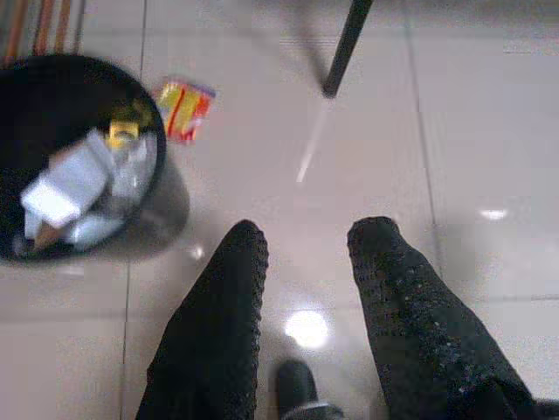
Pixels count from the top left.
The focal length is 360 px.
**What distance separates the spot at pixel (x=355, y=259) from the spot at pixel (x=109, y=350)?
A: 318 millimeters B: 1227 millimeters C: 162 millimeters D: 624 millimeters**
D

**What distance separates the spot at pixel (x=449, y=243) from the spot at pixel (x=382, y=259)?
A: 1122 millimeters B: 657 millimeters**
B

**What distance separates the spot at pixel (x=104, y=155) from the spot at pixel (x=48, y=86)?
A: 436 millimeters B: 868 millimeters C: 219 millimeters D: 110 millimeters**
D

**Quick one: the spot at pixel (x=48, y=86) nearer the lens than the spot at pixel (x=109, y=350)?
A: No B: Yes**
B

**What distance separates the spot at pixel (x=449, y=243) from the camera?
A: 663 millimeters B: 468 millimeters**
A

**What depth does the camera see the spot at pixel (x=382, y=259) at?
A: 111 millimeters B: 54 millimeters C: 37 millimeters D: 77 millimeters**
D

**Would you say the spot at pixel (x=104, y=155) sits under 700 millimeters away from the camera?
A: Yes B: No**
A

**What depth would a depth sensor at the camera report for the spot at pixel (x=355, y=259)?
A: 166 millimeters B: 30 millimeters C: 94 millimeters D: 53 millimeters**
C

